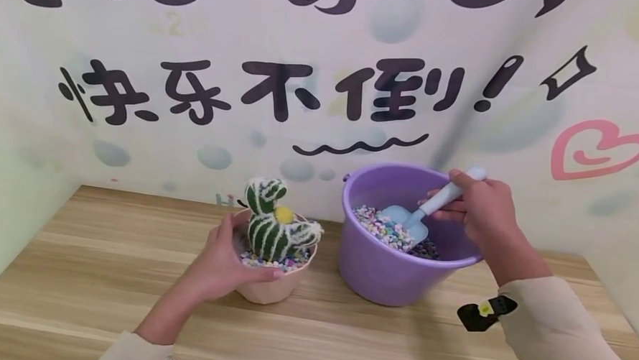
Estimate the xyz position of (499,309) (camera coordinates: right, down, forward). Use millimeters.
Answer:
(188, 150, 391)

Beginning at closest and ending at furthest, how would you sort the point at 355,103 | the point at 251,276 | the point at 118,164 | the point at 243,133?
the point at 251,276 → the point at 355,103 → the point at 243,133 → the point at 118,164

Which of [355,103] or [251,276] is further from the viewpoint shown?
[355,103]

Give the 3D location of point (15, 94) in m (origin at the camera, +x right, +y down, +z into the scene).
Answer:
(-0.444, -0.138, 0.448)

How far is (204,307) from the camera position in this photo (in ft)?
1.628

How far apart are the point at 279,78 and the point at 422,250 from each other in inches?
15.24

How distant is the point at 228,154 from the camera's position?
56.3 centimetres

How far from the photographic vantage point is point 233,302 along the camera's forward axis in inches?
20.10

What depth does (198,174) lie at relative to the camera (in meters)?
0.604

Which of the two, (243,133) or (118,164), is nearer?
(243,133)

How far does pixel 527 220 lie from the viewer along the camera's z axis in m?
0.653

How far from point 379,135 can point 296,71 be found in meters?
0.166

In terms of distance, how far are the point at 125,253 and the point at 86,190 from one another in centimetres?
19.8

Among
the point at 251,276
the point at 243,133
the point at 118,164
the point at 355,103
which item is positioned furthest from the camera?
the point at 118,164

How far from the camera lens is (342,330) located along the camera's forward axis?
52.2cm

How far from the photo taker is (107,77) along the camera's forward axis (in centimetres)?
43.0

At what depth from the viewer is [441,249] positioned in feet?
2.008

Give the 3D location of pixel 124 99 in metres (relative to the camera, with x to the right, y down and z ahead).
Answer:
(-0.278, -0.127, 0.458)

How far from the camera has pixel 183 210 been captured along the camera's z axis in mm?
646

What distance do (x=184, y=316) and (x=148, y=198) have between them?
37.3 centimetres

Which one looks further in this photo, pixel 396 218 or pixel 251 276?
pixel 396 218

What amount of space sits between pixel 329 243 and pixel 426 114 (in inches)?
11.80

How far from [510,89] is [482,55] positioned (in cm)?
7.7
